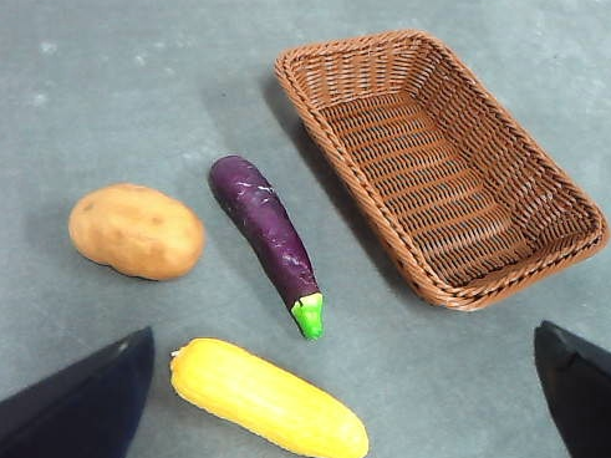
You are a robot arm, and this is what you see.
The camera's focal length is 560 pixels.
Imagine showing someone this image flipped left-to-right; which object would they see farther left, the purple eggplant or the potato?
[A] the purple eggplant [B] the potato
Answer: A
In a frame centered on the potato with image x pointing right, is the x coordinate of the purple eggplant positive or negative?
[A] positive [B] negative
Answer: A
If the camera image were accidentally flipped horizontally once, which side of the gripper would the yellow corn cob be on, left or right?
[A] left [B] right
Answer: B
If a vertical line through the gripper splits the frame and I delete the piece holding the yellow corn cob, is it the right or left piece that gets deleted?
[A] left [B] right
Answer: A
